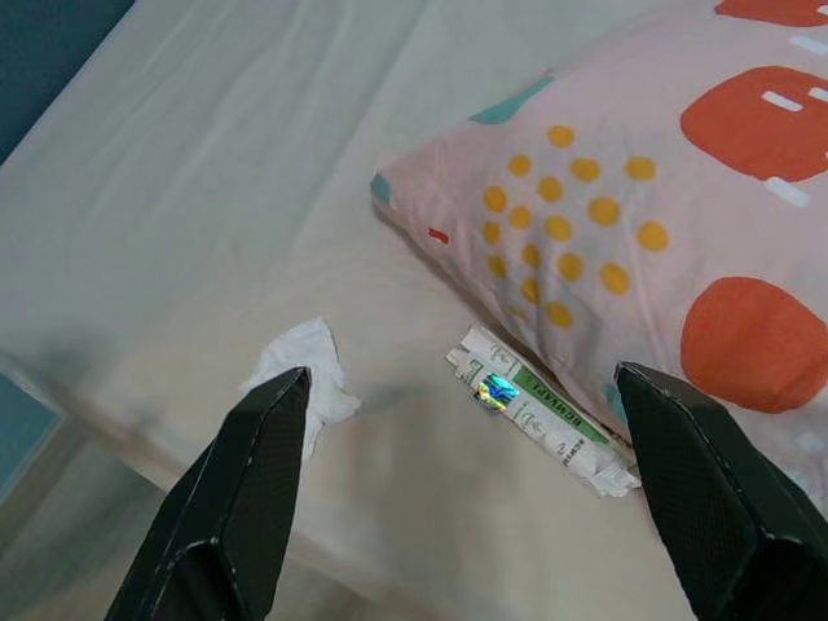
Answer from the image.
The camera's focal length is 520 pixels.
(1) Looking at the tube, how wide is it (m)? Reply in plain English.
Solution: My estimate is 0.033 metres.
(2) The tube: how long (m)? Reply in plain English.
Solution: I make the tube about 0.139 metres.
